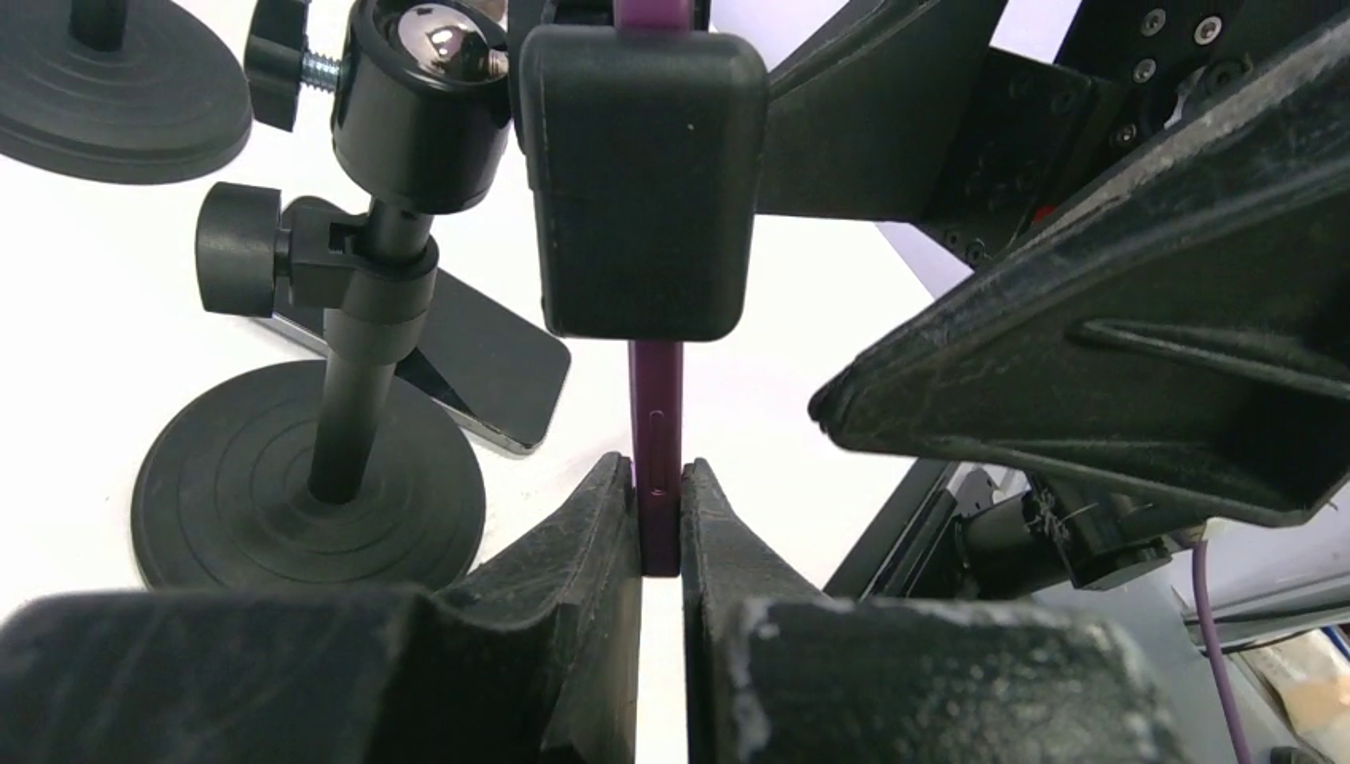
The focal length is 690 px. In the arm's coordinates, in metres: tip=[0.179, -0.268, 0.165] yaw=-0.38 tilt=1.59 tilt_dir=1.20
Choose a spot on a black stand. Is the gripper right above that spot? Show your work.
Black stand: at (124, 104)
Spot straight below the gripper: (424, 662)
Gap right in the image ≈ -0.176 m
Gap up in the image ≈ 0.179 m
Image right, in the arm's axes = (cos(yaw), sin(yaw)) = (cos(-0.38), sin(-0.38)) = (0.929, -0.371)
Image up, in the arm's axes = (-sin(yaw), cos(yaw)) = (0.371, 0.929)
Move = gap right × image right + gap up × image up = -0.176 × (0.929, -0.371) + 0.179 × (0.371, 0.929) = (-0.097, 0.232) m
New position = tip + move = (0.179, -0.268) + (-0.097, 0.232) = (0.082, -0.036) m
Length of the move = √((-0.097)² + 0.232²) = 0.251 m
Lined up (within 0.02 m)? 0.251 ≥ 0.02, so no
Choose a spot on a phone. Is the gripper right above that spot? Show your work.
Phone: at (489, 365)
Spot straight below the gripper: (424, 662)
Gap right in the image ≈ -0.005 m (as if seen from straight overhead; perspective puts the point's pixel right of the landing spot)
Gap up in the image ≈ 0.135 m
Image right, in the arm's axes = (cos(yaw), sin(yaw)) = (cos(-0.38), sin(-0.38)) = (0.929, -0.371)
Image up, in the arm's axes = (-sin(yaw), cos(yaw)) = (0.371, 0.929)
Move = gap right × image right + gap up × image up = -0.005 × (0.929, -0.371) + 0.135 × (0.371, 0.929) = (0.045, 0.127) m
New position = tip + move = (0.179, -0.268) + (0.045, 0.127) = (0.224, -0.141) m
Length of the move = √(0.045² + 0.127²) = 0.135 m
Lined up (within 0.02 m)? 0.135 ≥ 0.02, so no
